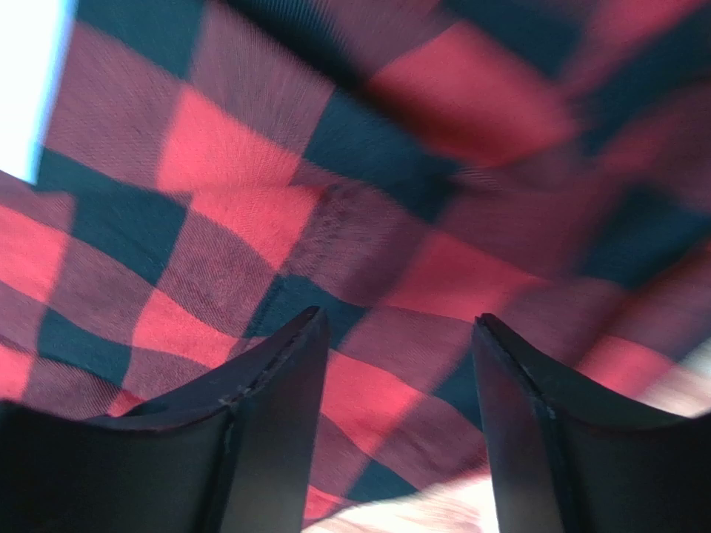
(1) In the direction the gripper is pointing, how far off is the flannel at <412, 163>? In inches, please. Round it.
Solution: 2 in along the approach axis.
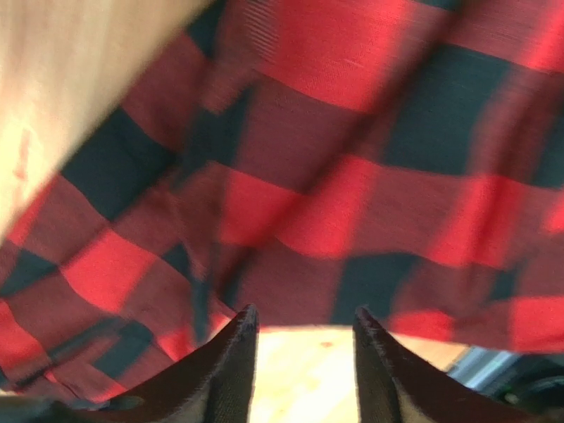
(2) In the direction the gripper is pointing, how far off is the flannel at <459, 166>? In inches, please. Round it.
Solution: 2 in along the approach axis.
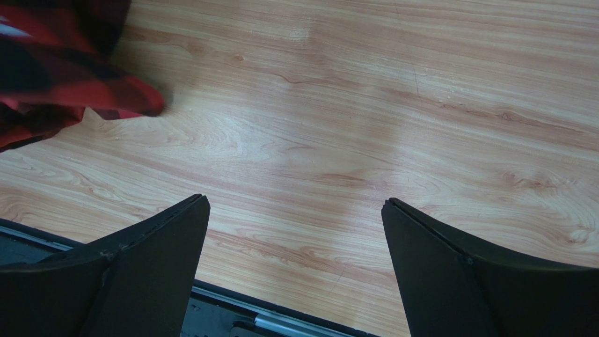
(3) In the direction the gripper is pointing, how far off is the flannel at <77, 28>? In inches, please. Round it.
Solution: 9 in along the approach axis.
